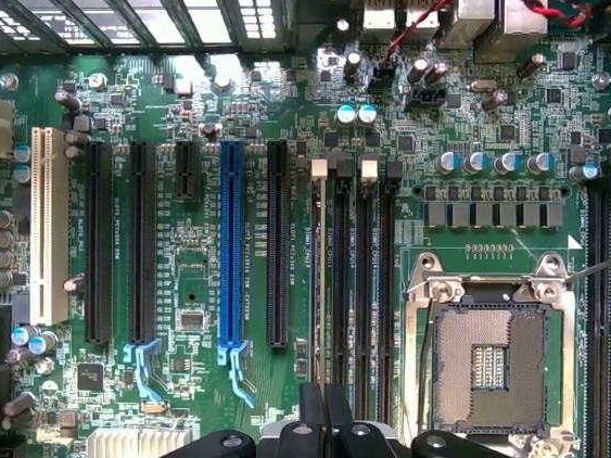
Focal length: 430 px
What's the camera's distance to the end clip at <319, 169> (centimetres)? 18 centimetres
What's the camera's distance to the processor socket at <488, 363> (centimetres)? 19 centimetres
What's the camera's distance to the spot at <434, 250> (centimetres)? 20 centimetres
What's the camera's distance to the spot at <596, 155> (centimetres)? 20 centimetres
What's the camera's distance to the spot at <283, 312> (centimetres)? 19 centimetres
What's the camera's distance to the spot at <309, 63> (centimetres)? 20 centimetres
